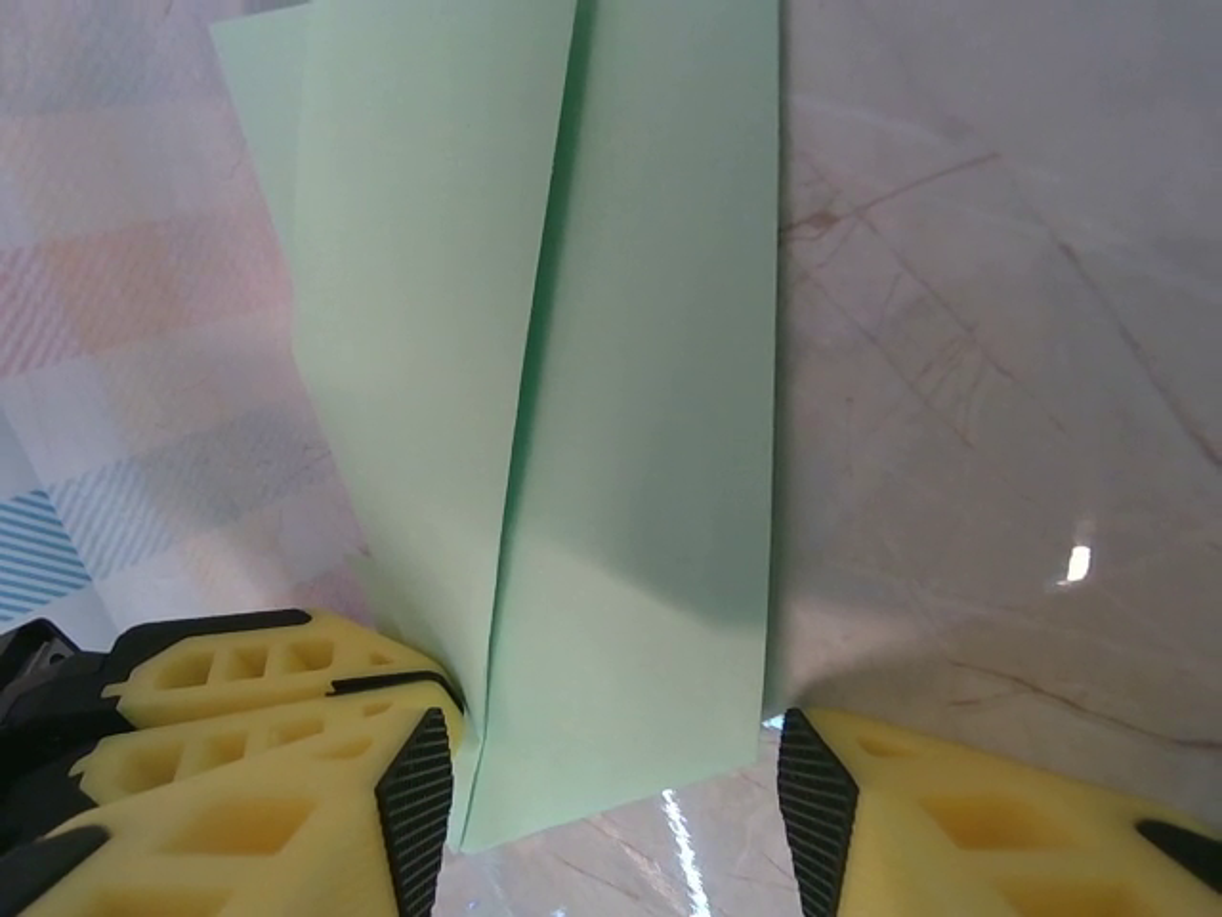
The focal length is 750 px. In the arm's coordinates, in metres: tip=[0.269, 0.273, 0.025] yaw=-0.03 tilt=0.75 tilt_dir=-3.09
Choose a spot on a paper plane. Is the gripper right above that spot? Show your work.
Paper plane: at (631, 383)
Spot straight below the gripper: (690, 676)
Error right in the image ≈ -0.010 m
Error up in the image ≈ 0.041 m
Image right, in the arm's axes = (cos(yaw), sin(yaw)) = (cos(-0.03), sin(-0.03)) = (1.000, -0.030)
Image up, in the arm's axes = (-sin(yaw), cos(yaw)) = (0.030, 1.000)
Move = error right * image right + error up * image up = -0.010 * (1.000, -0.030) + 0.041 * (0.030, 1.000) = (-0.009, 0.041) m
Target = tip + move = (0.269, 0.273) + (-0.009, 0.041) = (0.260, 0.314) m
Length of the move = sqrt((-0.009)^2 + 0.041^2) = 0.042 m
Lined up (within 0.02 m)? 0.042 >= 0.02, so no
